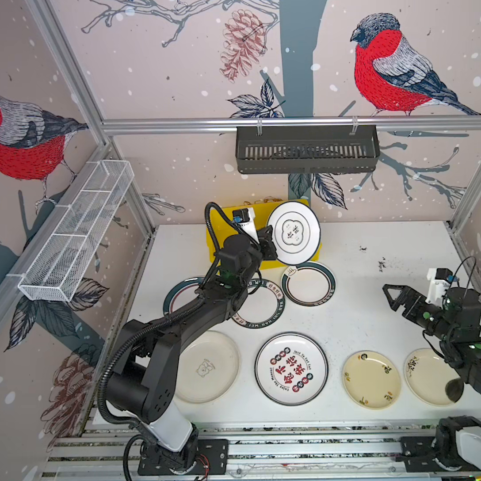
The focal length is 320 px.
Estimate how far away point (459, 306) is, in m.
0.63
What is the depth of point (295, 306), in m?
1.01
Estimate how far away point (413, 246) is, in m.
1.19
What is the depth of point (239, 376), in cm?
85.7
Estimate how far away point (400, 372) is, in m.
0.87
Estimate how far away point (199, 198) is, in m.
1.21
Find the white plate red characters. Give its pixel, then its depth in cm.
(291, 368), 87.8 cm
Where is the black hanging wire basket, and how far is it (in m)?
(354, 148), 0.979 m
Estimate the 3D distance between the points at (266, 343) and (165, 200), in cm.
68.0
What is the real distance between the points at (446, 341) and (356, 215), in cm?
71.1
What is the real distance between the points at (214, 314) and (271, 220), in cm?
33.9
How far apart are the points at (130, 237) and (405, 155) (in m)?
1.01
